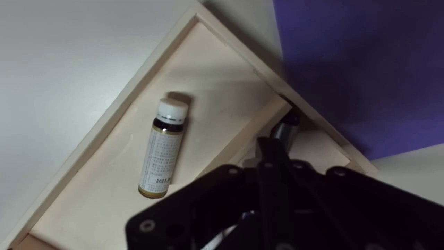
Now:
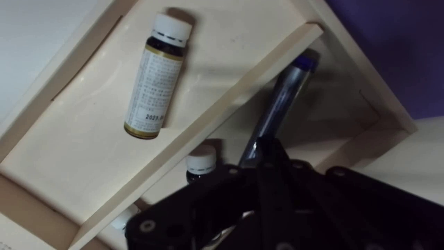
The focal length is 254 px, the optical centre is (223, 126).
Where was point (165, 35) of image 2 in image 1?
[167, 118]
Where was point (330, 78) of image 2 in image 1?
[305, 133]
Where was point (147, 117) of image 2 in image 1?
[158, 181]
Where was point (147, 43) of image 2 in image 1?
[154, 124]
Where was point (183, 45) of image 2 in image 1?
[182, 122]
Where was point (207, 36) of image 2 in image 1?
[201, 110]
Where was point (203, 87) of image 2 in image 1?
[201, 149]
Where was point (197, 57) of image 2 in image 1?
[194, 126]
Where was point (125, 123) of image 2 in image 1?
[139, 187]
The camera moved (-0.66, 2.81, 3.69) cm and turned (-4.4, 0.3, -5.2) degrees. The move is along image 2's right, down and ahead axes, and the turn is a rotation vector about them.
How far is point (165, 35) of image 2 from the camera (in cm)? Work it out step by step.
Same point in image 1: (167, 118)
Lens distortion: small
Corrected for the turn = (167, 118) rotated by (4.4, -0.3, 5.2) degrees = (167, 93)
Shift in y = 93 − 35 = 58 px
Pixels from centre = 93 − 126 = -33 px
Depth = (focal length × move down − pixels from centre × move ahead) ÷ shift = (254 × 2.81 − (-33) × 3.69) ÷ 58 = (713.74 − (-121.77)) ÷ 58 = 835.51 ÷ 58 = 14.4 cm
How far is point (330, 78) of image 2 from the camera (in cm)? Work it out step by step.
Same point in image 1: (305, 133)
Lens distortion: small
Corrected for the turn = (305, 133) rotated by (4.4, -0.3, 5.2) degrees = (303, 121)
Shift in y = 121 − 78 = 43 px
Pixels from centre = 121 − 126 = -5 px
Depth = (focal length × move down − pixels from centre × move ahead) ÷ shift = (254 × 2.81 − (-5) × 3.69) ÷ 43 = (713.74 − (-18.45)) ÷ 43 = 732.19 ÷ 43 = 17.0 cm
